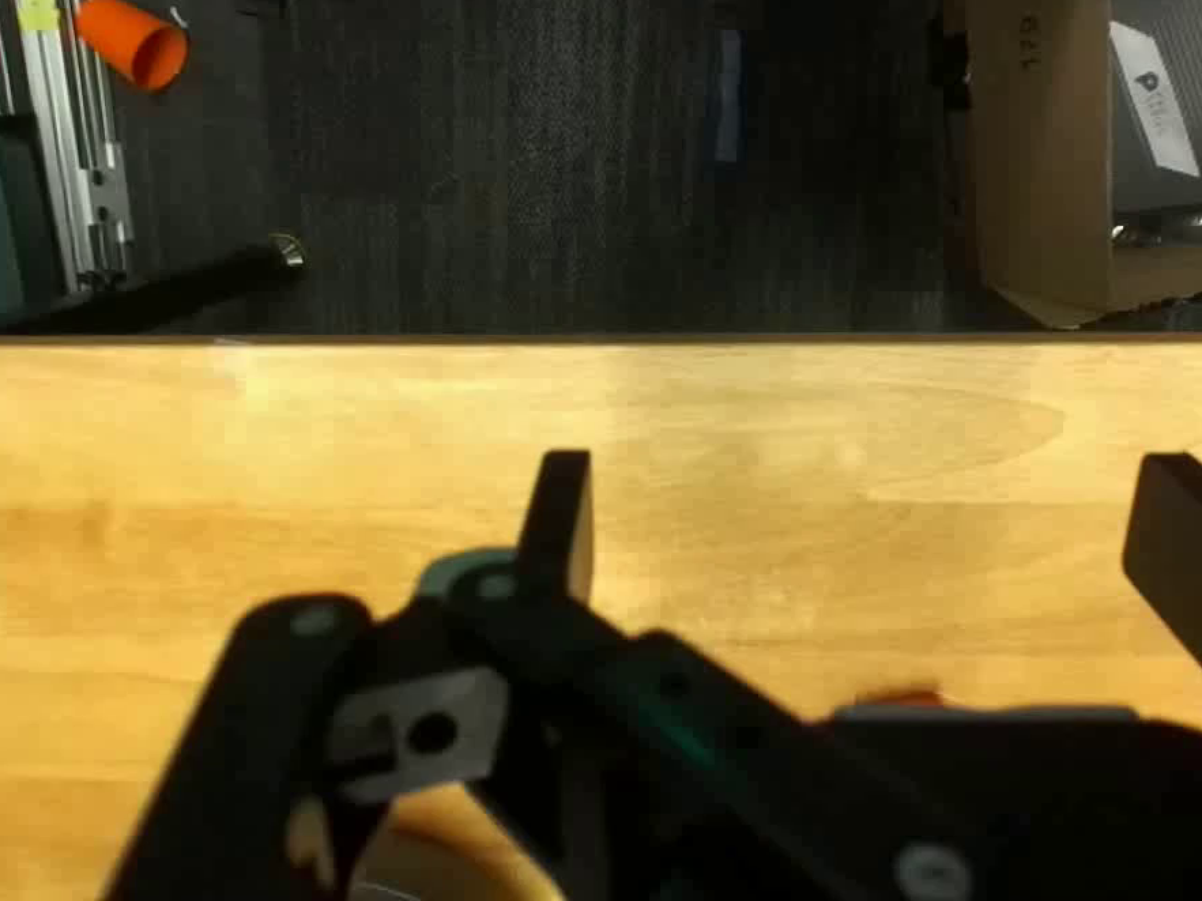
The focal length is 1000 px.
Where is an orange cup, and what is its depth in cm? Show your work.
Location: (117, 34)
Endpoints: (114, 71), (143, 10)
Apparent span = sqrt((143 - 114)**2 + (71 - 10)**2) = 68 px
Physical span ~ 7.0 cm
Distance from the camera = focal length * physical span / apparent span = 1000 * 7.0 / 68 = 102.9 cm
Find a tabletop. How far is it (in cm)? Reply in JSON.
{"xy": [765, 426], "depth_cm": 42.8}
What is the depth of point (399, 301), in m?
1.143
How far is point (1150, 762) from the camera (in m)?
0.090
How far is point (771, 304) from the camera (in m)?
1.127
